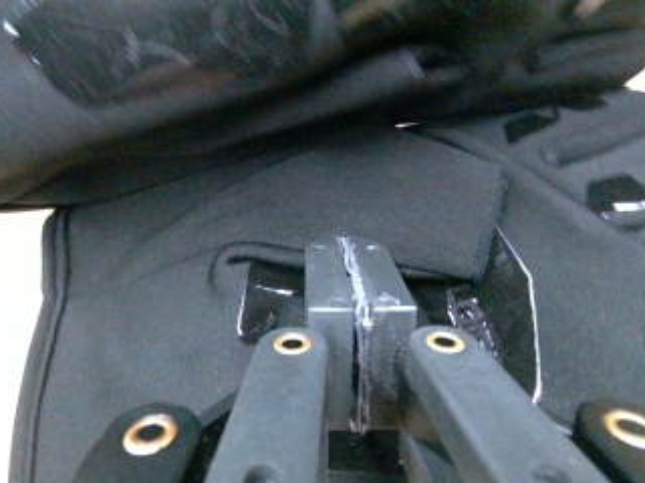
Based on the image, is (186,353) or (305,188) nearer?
(186,353)

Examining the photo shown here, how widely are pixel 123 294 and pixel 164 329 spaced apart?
2.2 centimetres

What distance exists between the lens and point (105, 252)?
147 mm

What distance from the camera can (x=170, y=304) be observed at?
0.13 m

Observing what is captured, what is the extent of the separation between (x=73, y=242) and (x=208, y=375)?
0.08 m

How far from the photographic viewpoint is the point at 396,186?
141mm

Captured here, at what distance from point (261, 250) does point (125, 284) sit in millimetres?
46

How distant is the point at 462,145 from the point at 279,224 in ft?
0.22

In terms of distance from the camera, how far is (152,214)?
151 millimetres

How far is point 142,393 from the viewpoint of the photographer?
0.374 ft

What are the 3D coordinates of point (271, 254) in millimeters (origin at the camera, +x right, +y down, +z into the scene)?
(-15, 4, 130)

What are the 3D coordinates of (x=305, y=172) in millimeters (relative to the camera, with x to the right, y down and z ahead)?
(-6, -24, 152)

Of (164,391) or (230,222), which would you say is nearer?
(164,391)

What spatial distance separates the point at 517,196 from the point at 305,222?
65 mm

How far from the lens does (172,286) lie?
13.1cm

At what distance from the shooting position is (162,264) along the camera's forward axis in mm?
138

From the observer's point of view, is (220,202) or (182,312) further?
(220,202)

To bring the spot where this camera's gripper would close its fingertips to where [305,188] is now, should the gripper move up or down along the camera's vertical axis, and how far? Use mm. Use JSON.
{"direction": "up", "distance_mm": 24}

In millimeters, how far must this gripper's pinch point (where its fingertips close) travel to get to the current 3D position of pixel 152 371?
58

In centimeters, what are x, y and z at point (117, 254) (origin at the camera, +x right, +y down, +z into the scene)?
(-6.9, 0.4, 14.5)

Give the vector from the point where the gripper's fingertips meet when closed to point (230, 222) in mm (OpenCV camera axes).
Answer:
(-34, -13, 29)

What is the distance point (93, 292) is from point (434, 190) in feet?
0.37

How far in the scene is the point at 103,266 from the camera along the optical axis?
0.14m

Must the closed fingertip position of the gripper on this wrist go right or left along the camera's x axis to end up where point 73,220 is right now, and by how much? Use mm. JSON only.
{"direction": "left", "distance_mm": 95}

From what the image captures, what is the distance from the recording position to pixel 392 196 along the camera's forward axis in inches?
5.46
